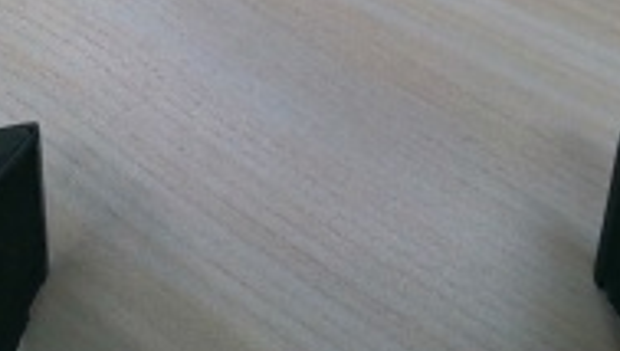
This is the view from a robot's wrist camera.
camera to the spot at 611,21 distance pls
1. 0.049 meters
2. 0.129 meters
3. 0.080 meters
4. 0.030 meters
2
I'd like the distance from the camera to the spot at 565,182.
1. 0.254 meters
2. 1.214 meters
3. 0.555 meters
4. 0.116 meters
4
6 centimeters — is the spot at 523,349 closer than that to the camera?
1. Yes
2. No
2
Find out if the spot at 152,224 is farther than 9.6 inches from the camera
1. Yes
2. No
2
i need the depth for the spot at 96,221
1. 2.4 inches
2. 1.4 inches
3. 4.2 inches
3
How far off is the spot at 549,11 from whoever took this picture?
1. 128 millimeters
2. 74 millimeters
1
